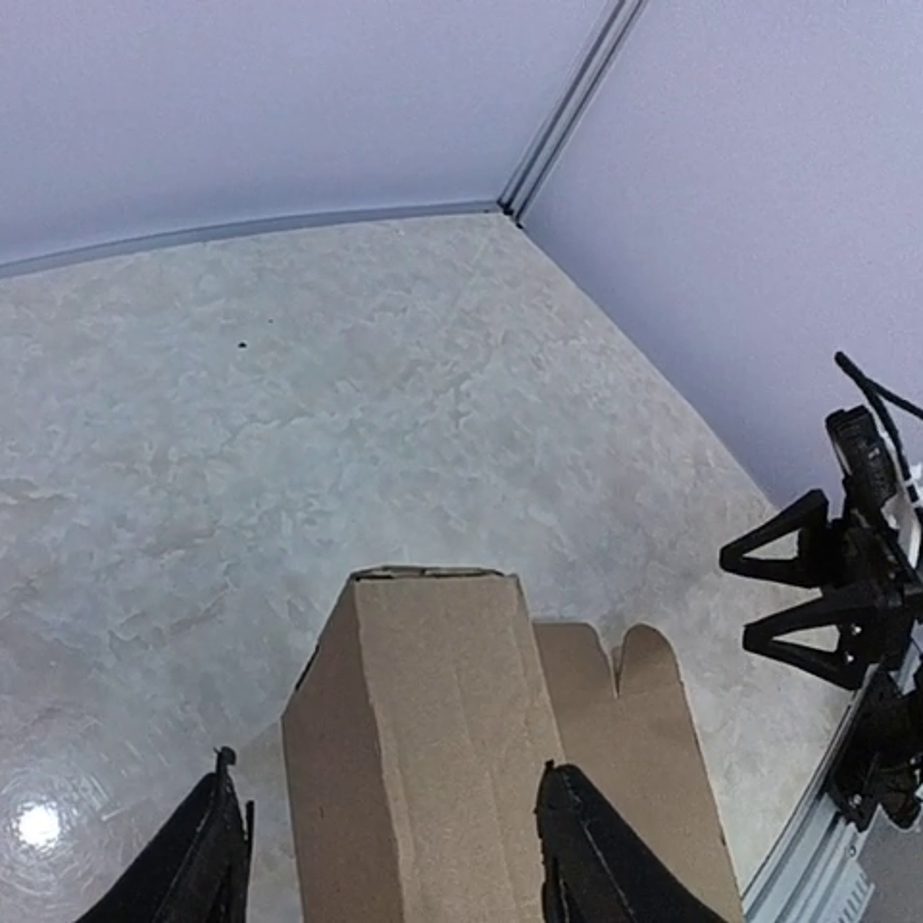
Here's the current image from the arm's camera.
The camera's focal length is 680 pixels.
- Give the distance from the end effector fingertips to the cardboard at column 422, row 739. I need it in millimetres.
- around 107 mm
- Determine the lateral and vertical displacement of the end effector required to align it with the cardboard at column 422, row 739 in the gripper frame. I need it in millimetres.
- right: 11 mm / down: 74 mm
